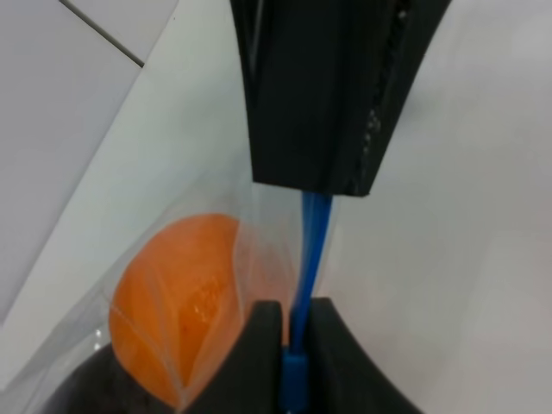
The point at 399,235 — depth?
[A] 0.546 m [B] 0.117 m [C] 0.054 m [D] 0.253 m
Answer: [D] 0.253 m
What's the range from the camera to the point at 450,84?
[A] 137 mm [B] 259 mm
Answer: [B] 259 mm
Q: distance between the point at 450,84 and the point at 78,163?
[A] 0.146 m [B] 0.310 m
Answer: [B] 0.310 m
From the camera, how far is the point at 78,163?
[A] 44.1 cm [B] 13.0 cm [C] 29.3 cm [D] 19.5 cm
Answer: [A] 44.1 cm
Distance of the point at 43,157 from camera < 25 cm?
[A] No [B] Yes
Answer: [A] No
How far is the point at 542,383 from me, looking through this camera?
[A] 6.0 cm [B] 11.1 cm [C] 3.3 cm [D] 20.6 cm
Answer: [D] 20.6 cm
